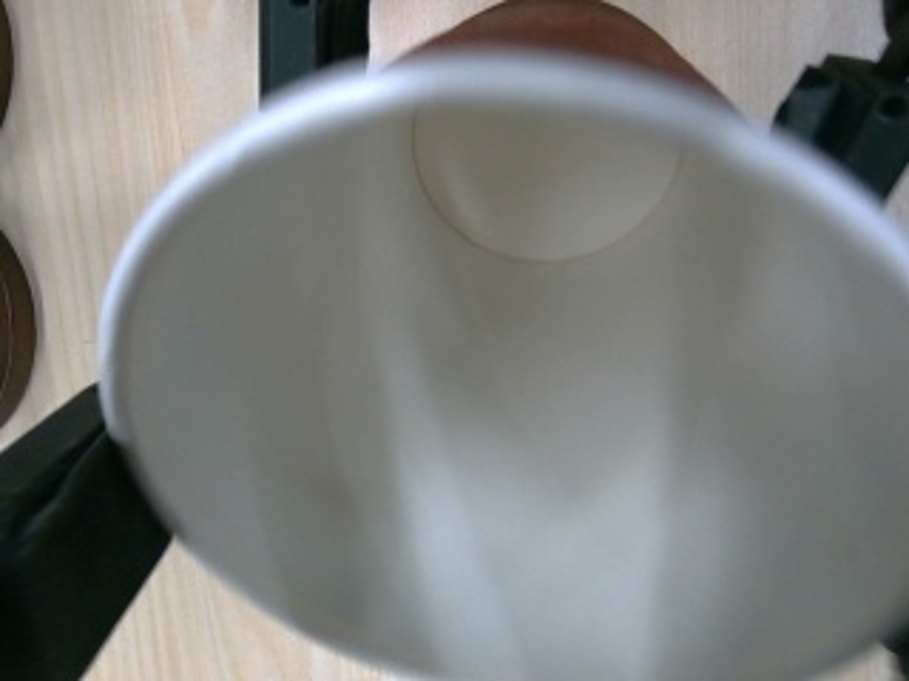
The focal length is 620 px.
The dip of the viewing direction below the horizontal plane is 79°.
